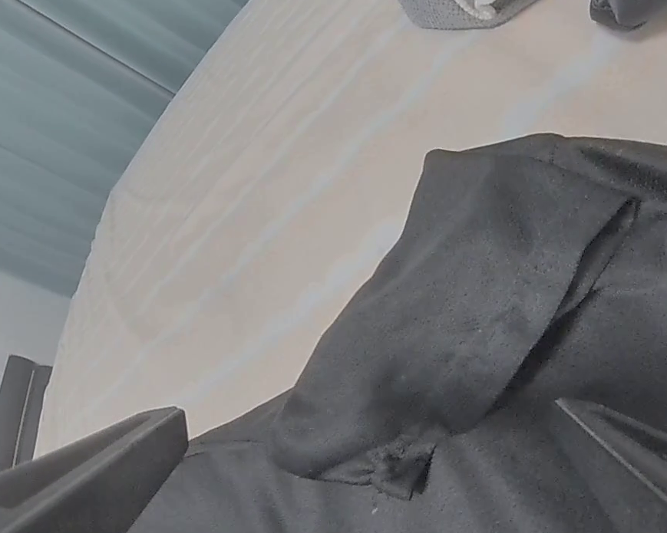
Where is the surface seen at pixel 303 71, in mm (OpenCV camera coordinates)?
(-31, -187, 354)

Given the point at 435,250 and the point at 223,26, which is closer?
the point at 435,250

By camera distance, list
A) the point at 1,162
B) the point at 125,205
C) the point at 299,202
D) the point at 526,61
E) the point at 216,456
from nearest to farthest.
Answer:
the point at 526,61 < the point at 216,456 < the point at 299,202 < the point at 125,205 < the point at 1,162

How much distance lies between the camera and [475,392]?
0.115 meters

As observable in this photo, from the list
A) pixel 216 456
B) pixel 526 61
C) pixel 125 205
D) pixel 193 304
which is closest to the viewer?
pixel 526 61

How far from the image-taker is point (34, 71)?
118.7 cm

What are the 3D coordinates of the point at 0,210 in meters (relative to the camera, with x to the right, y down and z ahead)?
(-1.682, -0.228, 1.650)

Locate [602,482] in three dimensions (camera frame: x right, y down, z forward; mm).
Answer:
(54, 46, 67)

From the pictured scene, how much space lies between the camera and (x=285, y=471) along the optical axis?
0.169m

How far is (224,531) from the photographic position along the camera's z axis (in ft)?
0.617

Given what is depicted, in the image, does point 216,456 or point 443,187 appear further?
point 216,456

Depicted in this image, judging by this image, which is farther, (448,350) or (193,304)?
(193,304)

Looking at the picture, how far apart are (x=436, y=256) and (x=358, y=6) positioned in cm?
29.9

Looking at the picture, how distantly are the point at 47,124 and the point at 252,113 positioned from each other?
1504 mm

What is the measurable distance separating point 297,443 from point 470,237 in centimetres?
11.1

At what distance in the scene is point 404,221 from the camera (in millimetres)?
182

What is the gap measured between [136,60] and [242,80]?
103.6 centimetres

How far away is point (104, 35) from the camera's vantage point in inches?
45.14

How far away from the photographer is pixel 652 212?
85 mm

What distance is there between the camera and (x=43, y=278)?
209.7 cm

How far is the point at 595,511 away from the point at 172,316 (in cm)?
36.3

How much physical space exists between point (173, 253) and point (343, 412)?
0.348 metres

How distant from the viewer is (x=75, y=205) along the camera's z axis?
1727 millimetres
